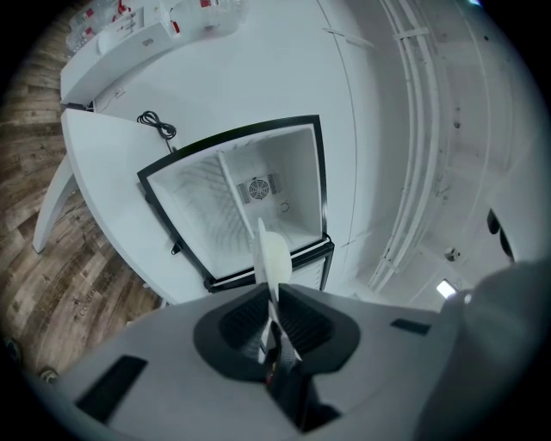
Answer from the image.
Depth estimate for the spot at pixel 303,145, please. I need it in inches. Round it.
13 inches
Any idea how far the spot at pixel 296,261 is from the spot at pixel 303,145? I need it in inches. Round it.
14 inches
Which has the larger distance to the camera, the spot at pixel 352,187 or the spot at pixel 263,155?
the spot at pixel 352,187
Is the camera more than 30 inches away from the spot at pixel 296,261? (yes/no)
no
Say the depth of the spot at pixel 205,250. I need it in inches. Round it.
15 inches
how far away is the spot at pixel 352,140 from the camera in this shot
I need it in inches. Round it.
40 inches
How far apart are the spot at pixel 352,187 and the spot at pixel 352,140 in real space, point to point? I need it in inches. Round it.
19 inches
